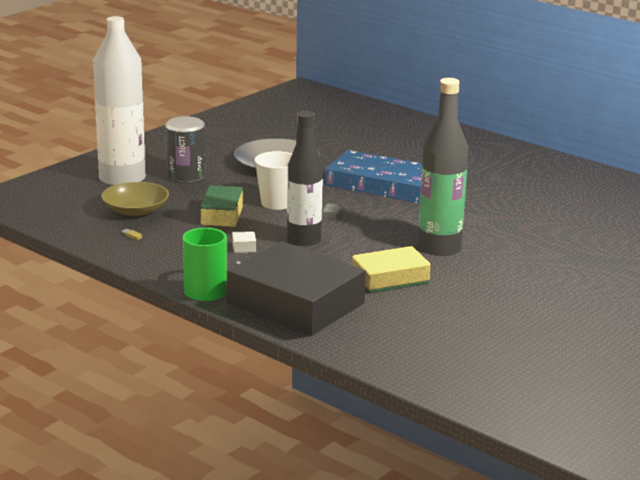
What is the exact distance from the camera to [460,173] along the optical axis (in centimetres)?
231.9

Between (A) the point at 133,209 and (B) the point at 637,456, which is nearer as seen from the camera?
(B) the point at 637,456

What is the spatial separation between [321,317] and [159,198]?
0.552m

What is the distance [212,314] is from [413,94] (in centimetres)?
103.9

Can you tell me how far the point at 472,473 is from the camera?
3.267 metres

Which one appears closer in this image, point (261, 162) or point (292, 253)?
point (292, 253)

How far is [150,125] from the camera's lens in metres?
5.339

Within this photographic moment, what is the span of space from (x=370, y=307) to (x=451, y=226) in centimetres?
24.7

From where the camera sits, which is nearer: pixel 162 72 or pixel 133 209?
pixel 133 209

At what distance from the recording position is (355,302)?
86.14 inches

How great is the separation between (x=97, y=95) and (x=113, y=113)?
0.149ft

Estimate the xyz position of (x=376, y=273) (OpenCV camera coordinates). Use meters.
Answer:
(0.091, 0.054, 2.230)

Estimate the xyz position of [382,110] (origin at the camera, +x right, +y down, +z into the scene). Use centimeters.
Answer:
(13.7, -28.3, 303.7)

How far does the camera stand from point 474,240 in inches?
95.86

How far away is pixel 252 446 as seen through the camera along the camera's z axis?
3351 mm

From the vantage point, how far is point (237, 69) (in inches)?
235.58

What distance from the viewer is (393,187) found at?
258.8 cm
